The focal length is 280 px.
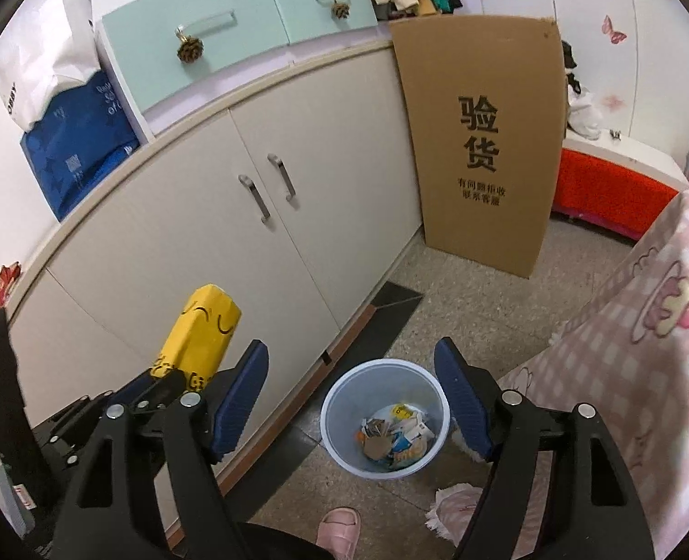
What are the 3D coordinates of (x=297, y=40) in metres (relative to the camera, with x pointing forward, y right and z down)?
(0.472, -0.114, -0.550)

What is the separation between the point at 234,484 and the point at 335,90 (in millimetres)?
1099

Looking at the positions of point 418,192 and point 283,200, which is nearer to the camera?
point 283,200

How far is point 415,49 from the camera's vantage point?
1.692 ft

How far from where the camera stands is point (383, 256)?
90.5cm

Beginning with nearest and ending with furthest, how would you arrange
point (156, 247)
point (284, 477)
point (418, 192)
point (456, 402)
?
point (456, 402)
point (156, 247)
point (284, 477)
point (418, 192)

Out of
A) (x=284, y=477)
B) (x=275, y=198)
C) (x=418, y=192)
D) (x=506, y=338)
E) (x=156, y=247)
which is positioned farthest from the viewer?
(x=418, y=192)

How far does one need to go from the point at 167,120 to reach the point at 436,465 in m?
0.968

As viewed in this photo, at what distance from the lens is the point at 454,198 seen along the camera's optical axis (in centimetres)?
82.8

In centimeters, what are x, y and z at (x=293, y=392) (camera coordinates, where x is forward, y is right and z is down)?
(77.1, -15.0, 32.8)

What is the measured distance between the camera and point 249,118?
401 millimetres

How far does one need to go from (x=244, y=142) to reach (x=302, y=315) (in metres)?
0.427

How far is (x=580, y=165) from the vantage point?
70.3 cm

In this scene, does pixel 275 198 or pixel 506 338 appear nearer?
pixel 275 198

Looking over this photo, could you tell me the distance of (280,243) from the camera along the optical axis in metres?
0.560

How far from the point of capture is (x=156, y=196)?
0.333 m

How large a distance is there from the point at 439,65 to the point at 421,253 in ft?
2.266

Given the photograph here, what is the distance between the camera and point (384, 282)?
39.79 inches

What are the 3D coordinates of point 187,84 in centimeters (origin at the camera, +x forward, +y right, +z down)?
(36.4, -29.2, -35.3)

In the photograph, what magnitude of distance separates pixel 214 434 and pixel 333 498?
0.751m

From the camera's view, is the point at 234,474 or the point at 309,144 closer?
the point at 309,144

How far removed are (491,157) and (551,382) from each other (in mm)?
667

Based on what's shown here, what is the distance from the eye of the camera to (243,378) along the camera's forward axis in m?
0.091
